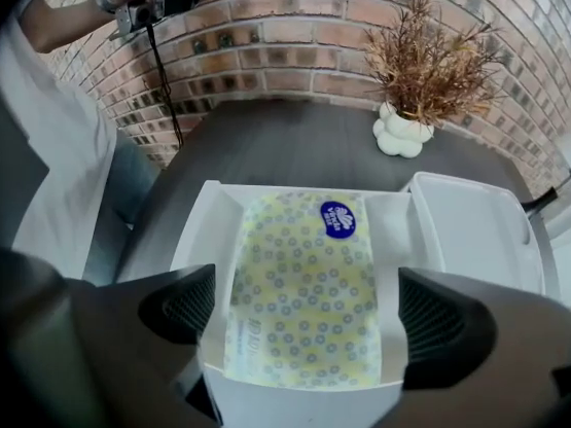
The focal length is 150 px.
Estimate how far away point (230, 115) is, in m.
0.348
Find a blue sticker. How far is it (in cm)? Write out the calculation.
Location: (338, 218)
Opposite edges: (334, 201), (343, 237)
Span in pixels = √((343 − 334)² + (237 − 201)²) = 37 px
Real span ≈ 2.6 cm
Depth = focal length × real span / span in pixels = 150 × 2.6 / 37 = 10.5 cm
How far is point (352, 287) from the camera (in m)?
0.079
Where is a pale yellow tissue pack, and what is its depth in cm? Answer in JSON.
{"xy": [302, 315], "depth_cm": 7.1}
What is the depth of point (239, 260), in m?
0.092
